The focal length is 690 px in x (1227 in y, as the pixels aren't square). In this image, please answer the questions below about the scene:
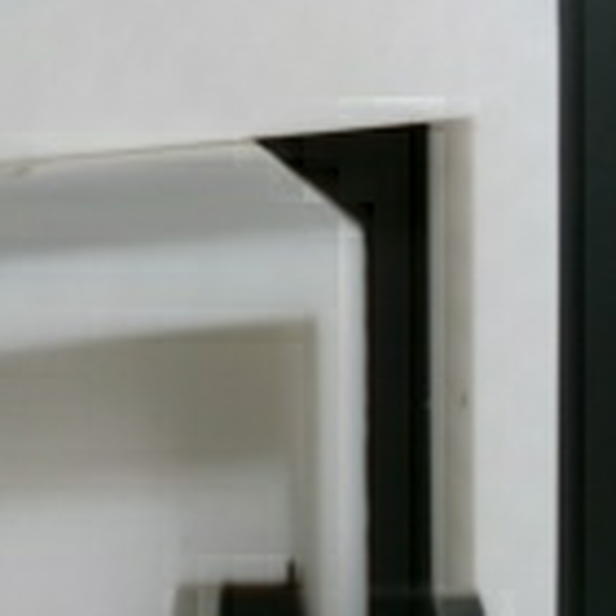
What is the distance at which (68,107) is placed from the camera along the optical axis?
0.142m

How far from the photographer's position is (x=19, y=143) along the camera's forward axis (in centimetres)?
14.0

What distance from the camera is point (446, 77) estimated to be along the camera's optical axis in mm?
155

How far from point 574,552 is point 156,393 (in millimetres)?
147

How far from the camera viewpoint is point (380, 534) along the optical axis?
0.635 ft

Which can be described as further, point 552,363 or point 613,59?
point 613,59

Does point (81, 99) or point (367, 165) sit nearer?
point (81, 99)

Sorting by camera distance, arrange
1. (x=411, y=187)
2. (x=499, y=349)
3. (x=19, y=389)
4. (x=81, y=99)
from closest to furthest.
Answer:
(x=19, y=389), (x=81, y=99), (x=499, y=349), (x=411, y=187)

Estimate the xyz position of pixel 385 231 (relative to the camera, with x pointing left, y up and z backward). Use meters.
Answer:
(-0.020, 0.012, -0.185)

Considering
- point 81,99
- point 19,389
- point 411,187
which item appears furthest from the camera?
point 411,187

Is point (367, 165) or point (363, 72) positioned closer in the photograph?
point (363, 72)

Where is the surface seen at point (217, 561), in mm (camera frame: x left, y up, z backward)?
(13, -21, -101)

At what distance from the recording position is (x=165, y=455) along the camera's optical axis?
99 mm

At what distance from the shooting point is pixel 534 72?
15.9cm

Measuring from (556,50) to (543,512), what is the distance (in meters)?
0.060

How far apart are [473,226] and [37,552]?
102 millimetres

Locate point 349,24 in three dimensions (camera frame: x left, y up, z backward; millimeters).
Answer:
(-9, 35, -150)

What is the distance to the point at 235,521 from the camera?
0.332 ft

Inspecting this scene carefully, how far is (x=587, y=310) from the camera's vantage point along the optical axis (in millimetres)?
198

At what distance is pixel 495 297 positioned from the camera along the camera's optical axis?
6.37 inches

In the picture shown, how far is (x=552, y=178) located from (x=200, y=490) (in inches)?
3.91

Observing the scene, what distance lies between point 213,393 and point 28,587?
3.0 cm
